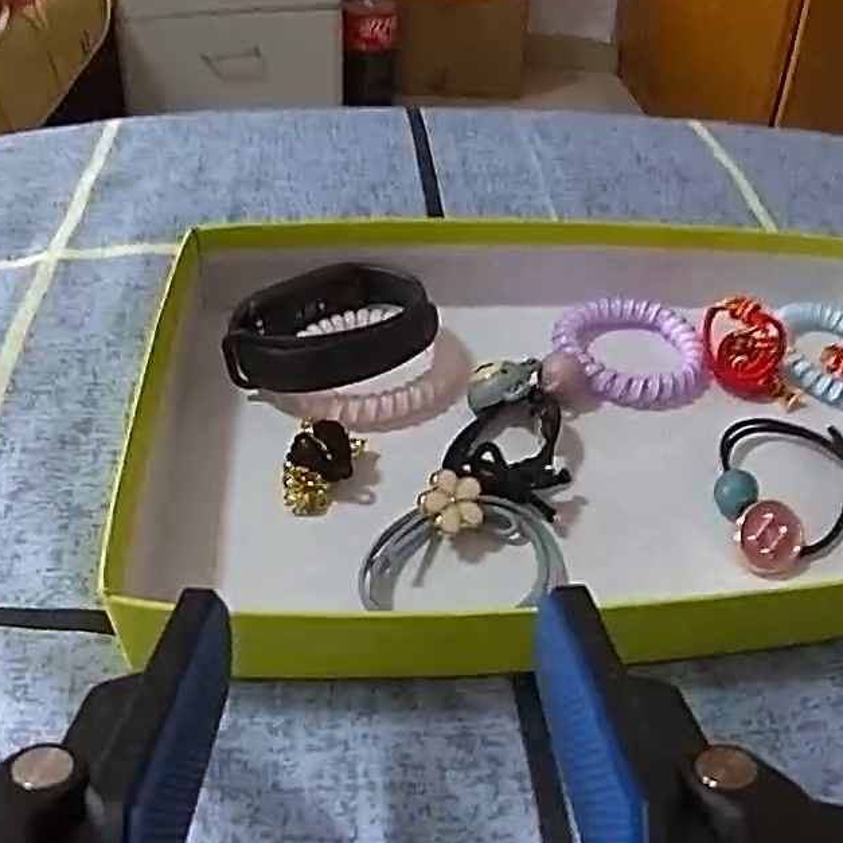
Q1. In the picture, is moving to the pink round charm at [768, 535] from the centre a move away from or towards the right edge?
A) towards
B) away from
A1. A

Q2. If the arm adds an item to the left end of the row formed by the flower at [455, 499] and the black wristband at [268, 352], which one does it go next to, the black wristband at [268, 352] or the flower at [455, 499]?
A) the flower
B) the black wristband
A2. B

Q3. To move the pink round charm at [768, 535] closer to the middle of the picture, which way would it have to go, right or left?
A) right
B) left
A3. B

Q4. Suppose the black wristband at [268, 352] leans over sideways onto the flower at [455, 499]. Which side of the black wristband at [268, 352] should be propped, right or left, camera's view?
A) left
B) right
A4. B

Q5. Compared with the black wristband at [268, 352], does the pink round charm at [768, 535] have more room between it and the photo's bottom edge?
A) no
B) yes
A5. A

